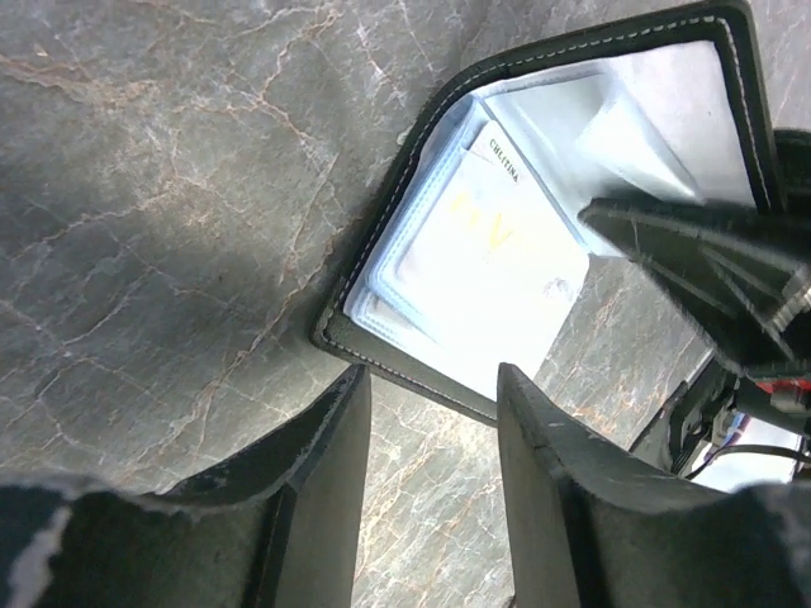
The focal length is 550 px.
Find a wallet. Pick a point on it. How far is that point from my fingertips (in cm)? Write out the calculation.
Where the fingertips would meet: pixel (432, 374), depth ≈ 14.9 cm
Wallet: pixel (615, 110), depth ≈ 14.2 cm
Ahead = object depth − fingertip depth = 14.2 − 14.9 = -0.7 cm
Right of the fingertips ≈ 4.7 cm
Down from the fingertips ≈ -6.9 cm
Distance = √(ahead² + right² + down²) = √((-0.7)² + 4.7² + (-6.9)²) = 8.4 cm
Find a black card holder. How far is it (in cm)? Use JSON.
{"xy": [586, 47], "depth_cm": 13.0}
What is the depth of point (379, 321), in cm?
15.4
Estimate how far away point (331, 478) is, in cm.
9.1
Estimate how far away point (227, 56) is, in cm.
11.5
